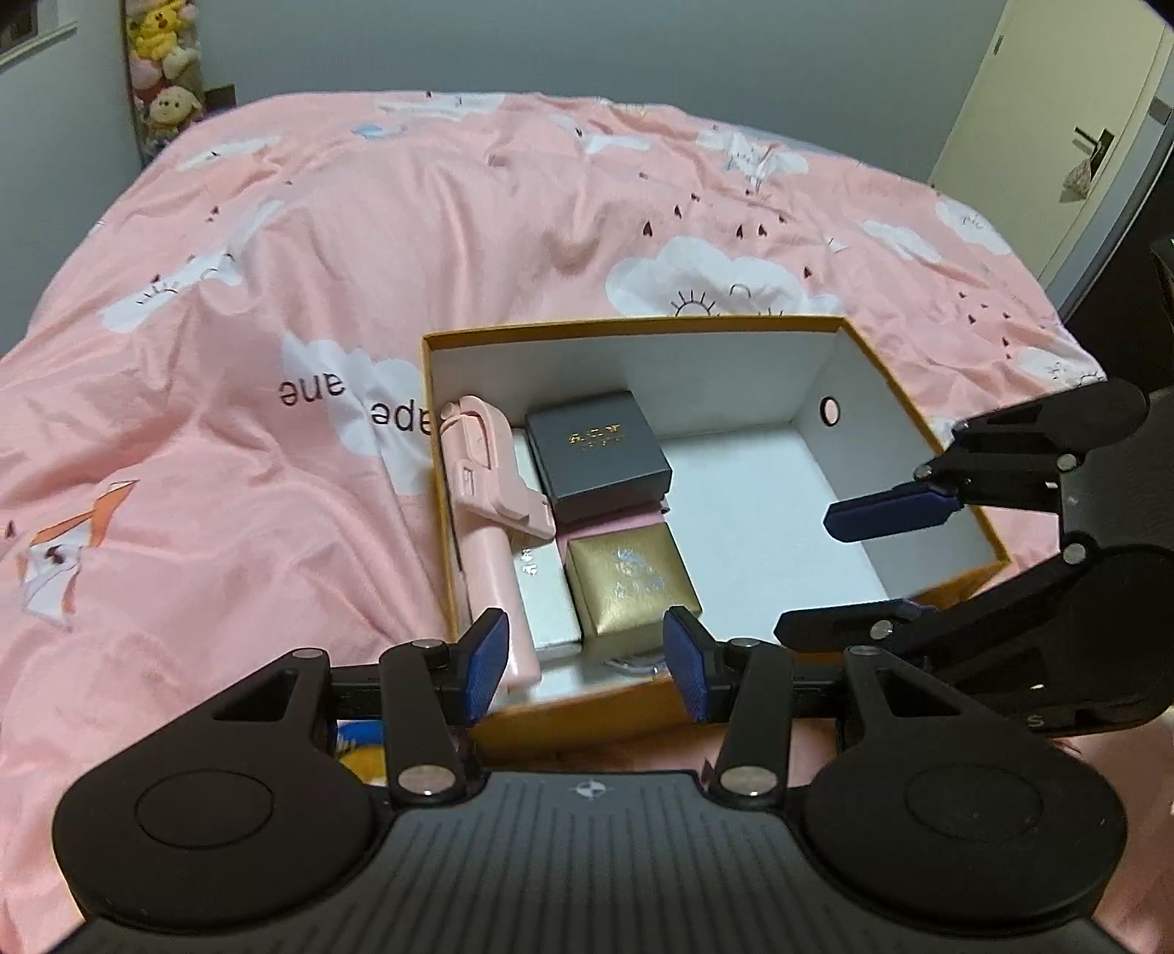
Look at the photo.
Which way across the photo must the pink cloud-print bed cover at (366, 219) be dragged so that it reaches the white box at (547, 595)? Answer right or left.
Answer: right
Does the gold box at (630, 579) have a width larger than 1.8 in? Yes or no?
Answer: yes
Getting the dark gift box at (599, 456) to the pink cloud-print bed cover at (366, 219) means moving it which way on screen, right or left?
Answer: left
